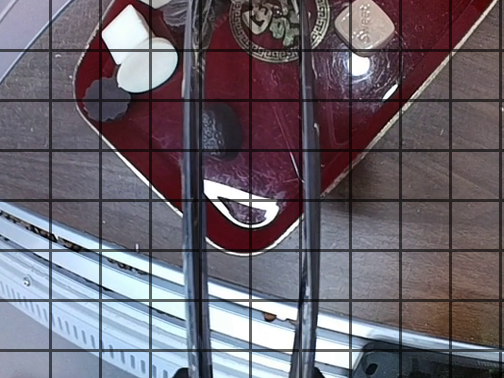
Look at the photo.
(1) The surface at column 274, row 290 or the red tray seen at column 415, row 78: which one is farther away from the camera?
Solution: The surface at column 274, row 290
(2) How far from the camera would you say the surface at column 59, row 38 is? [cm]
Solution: 20.7 centimeters
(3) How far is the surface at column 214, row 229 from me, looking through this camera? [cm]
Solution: 18.9 centimeters
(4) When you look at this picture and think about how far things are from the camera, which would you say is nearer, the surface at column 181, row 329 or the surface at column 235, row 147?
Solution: The surface at column 235, row 147
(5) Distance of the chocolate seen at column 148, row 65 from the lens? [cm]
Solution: 17.4 centimeters
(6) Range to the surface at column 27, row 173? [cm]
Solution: 24.5 centimeters
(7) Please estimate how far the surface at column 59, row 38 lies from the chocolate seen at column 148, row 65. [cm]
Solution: 10.4 centimeters
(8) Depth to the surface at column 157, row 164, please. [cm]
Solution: 19.6 centimeters
